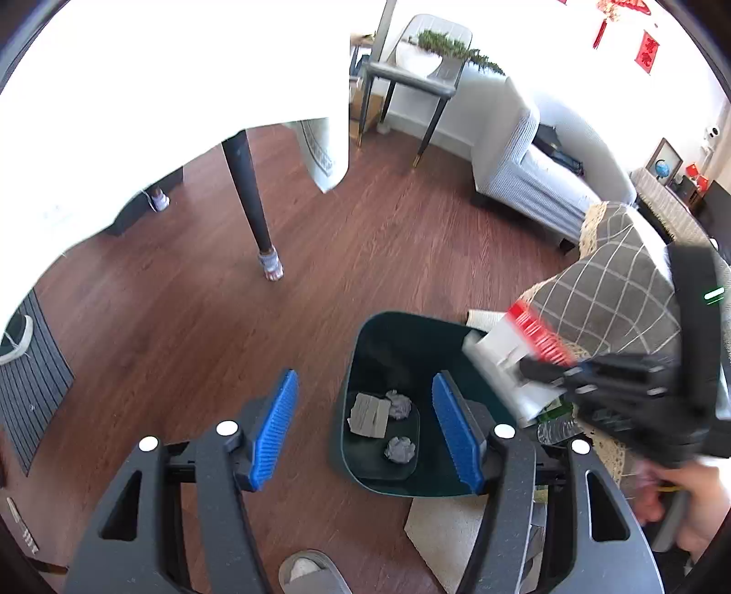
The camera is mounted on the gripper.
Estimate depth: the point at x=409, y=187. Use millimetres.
I'd say 1084 millimetres.
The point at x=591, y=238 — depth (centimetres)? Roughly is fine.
The camera is 31 centimetres from the point at x=591, y=238.
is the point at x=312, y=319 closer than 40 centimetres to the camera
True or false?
False.
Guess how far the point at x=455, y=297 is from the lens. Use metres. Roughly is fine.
0.79 metres or so.
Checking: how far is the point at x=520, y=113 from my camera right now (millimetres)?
The depth is 702 millimetres.
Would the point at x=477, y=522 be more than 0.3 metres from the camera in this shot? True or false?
True.
